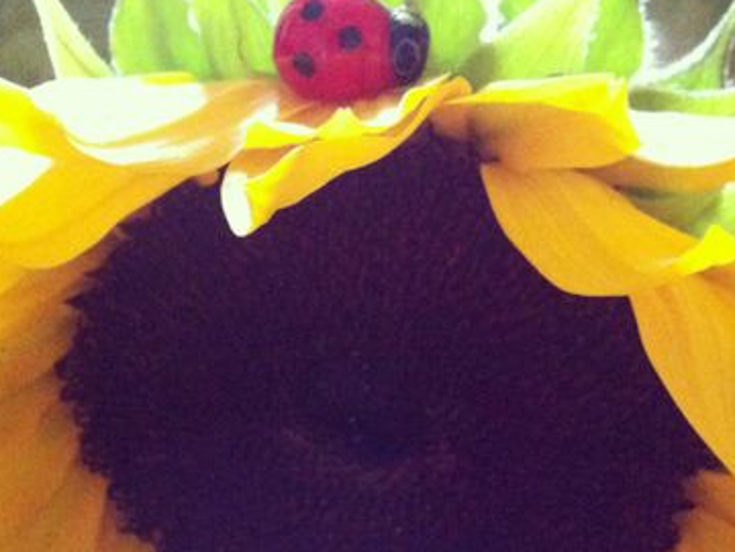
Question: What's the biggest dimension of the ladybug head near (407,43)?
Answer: 1.1 cm.

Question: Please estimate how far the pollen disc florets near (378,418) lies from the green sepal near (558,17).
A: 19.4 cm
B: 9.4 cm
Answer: B

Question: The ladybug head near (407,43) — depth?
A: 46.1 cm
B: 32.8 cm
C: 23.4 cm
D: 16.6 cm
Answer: B

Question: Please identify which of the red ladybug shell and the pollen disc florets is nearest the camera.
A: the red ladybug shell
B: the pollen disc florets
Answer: A

